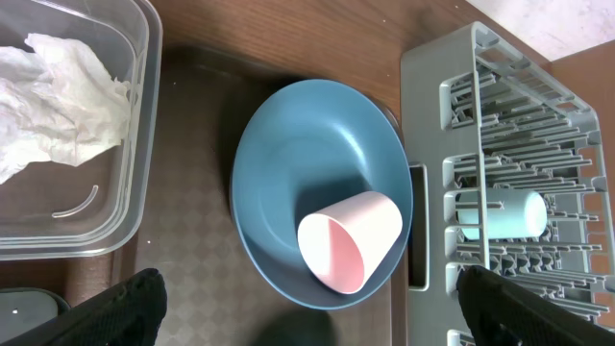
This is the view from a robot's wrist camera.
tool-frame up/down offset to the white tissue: Up: 32 mm
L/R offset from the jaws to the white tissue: Left: 128 mm
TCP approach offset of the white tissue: 90 mm
